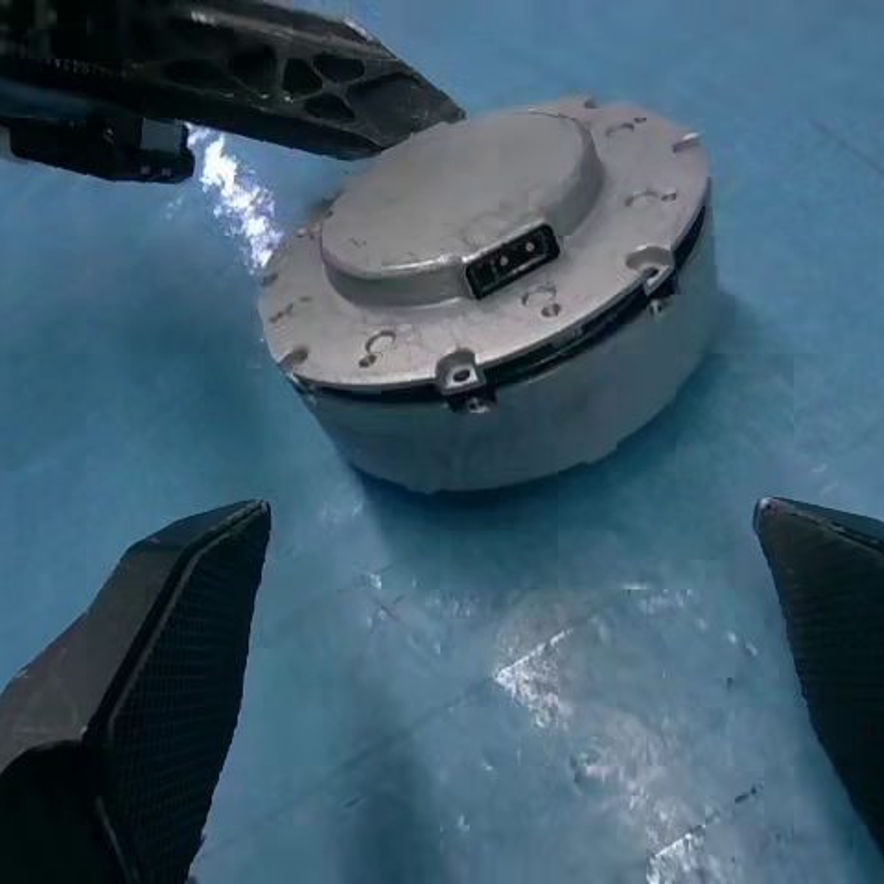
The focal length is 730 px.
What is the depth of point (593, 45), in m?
0.236
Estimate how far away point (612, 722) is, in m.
0.109
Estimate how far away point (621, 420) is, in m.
0.121
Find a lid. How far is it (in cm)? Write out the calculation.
Position in the image: (468, 201)
Edges: (261, 313), (707, 165)
Size in the image = sqrt((707 - 261)^2 + (313 - 165)^2) = 470 px
Physical size ≈ 8.2 cm
Distance from the camera = focal length * physical size / size in the image = 730 * 8.2 / 470 = 12.7 cm
